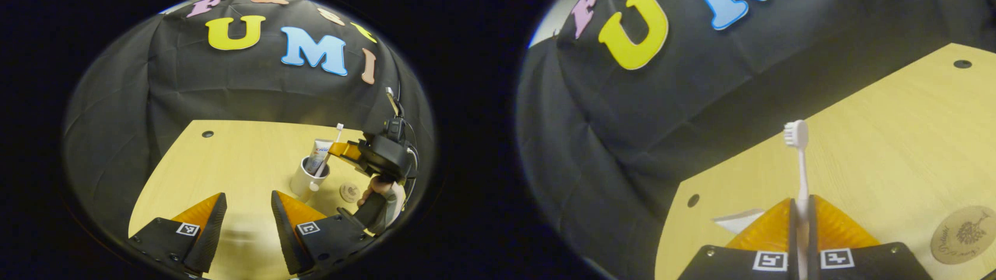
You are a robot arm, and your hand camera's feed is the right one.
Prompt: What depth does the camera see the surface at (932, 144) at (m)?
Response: 0.208 m

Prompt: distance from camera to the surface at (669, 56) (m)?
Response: 0.530 m

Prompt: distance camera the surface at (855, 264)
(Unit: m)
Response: 0.055 m

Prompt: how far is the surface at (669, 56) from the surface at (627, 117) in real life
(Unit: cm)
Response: 36.8 cm

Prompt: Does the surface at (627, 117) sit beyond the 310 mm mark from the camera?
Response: Yes

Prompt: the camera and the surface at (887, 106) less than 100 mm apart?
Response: No

